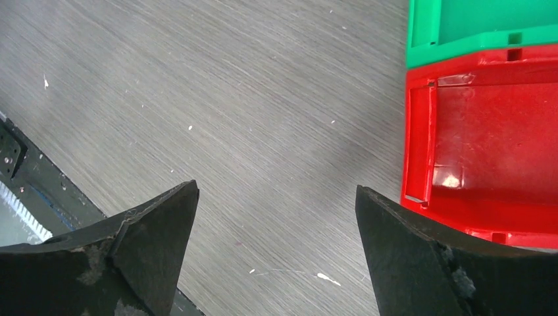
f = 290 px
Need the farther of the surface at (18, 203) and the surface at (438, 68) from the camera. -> surface at (18, 203)
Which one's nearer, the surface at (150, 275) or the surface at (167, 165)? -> surface at (150, 275)
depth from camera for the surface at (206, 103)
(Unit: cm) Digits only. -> 33.6
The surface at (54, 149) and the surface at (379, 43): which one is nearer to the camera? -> surface at (379, 43)
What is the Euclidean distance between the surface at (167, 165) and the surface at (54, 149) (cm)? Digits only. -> 22.3
